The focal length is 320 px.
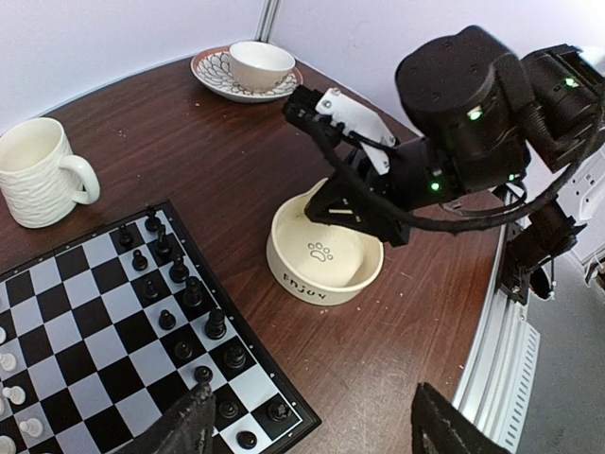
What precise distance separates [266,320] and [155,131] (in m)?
0.31

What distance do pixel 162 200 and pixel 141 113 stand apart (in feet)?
0.62

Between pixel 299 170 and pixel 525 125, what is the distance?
32.4cm

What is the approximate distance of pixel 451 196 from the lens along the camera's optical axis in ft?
0.74

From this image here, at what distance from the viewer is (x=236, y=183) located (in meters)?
0.40

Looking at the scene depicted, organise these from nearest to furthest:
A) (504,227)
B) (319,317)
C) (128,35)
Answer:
(319,317)
(128,35)
(504,227)

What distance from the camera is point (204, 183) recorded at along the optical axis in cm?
38.0

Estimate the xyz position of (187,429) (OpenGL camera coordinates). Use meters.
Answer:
(-0.033, -0.052, -0.070)

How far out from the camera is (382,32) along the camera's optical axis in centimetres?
59.2

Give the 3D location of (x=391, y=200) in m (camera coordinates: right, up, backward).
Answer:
(0.064, 0.028, -0.247)

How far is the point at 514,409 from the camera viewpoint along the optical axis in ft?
1.04

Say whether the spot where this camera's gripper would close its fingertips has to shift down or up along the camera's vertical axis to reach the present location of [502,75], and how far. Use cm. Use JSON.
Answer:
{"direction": "up", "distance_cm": 14.1}

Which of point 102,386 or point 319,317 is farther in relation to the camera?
point 319,317

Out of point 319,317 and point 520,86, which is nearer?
point 520,86

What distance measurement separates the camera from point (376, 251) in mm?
352

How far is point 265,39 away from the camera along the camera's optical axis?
740mm

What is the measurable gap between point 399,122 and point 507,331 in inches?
18.58

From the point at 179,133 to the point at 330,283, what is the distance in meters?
0.30

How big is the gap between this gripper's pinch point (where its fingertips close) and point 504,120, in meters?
0.18

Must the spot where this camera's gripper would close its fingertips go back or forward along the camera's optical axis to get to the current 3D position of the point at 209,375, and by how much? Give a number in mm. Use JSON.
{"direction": "forward", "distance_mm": 143}

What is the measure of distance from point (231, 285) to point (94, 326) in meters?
0.14

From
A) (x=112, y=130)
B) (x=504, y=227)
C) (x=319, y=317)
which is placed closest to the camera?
(x=319, y=317)

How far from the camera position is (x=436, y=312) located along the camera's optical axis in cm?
37.3

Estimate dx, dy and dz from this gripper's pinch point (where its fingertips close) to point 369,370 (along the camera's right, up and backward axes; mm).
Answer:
(59, -85, -211)

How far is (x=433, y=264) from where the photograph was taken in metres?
0.42

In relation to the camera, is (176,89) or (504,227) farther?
(504,227)

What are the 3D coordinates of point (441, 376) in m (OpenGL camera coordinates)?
(0.150, -0.162, -0.321)
